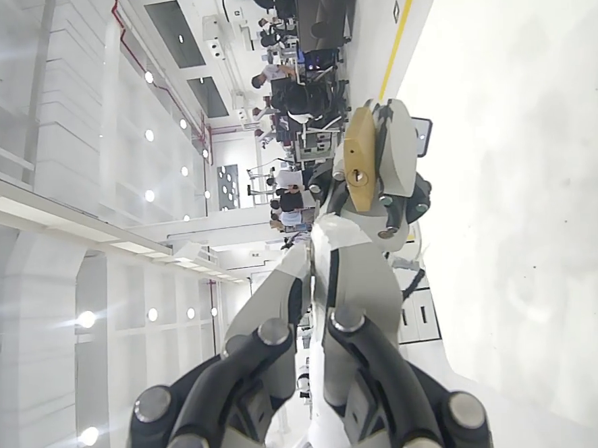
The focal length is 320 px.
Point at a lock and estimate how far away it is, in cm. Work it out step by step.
Pixel: (359, 160)
Edges: (343, 159), (375, 158)
Size in pixels = sqrt((375 - 343)^2 + (159 - 158)^2) = 32 px
Actual size: about 1.7 cm
Depth = focal length * actual size / size in pixels = 320 * 1.7 / 32 = 17.0 cm
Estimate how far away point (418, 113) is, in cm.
60.6
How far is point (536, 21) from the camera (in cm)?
29.4
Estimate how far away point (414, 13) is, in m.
2.123
